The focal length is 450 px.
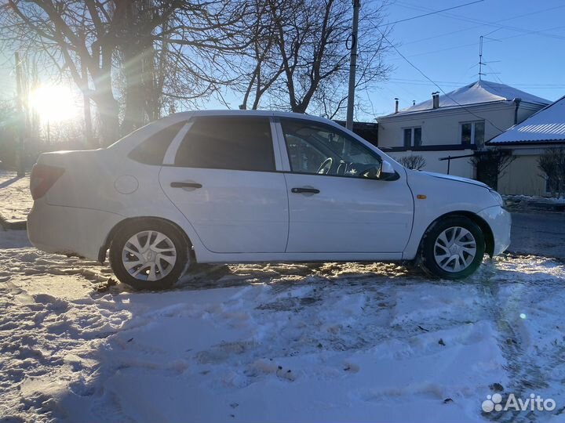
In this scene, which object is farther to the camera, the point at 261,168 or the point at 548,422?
the point at 261,168

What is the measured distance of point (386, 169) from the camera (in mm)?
4488

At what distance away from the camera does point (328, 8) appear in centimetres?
1491

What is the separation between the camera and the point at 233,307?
3.84m

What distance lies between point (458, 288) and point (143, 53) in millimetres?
7268

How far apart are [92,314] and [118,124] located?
258 inches

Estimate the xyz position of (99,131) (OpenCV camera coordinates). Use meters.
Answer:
(-4.58, -2.01, 11.26)

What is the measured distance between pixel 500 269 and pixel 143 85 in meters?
7.94

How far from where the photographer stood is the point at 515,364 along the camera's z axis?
3004 mm

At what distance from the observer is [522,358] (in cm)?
308

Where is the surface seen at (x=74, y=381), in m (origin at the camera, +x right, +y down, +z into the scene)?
(-1.30, 1.06, 2.82)

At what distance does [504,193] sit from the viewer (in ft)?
72.7

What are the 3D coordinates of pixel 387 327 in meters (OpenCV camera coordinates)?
(0.81, 0.91, 3.50)

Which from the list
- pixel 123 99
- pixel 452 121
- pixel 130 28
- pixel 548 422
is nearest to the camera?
pixel 548 422

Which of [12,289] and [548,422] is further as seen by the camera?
[12,289]

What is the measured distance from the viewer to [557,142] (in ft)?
63.7

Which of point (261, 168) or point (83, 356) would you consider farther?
point (261, 168)

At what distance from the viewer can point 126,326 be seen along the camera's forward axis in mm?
3551

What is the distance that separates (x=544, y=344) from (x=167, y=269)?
3233 millimetres

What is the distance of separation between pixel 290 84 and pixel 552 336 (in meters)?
13.4

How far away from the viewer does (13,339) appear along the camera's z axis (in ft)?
11.0

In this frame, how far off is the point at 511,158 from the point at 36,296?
825 inches

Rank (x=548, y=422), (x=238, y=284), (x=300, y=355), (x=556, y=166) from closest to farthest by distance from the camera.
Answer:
(x=548, y=422)
(x=300, y=355)
(x=238, y=284)
(x=556, y=166)
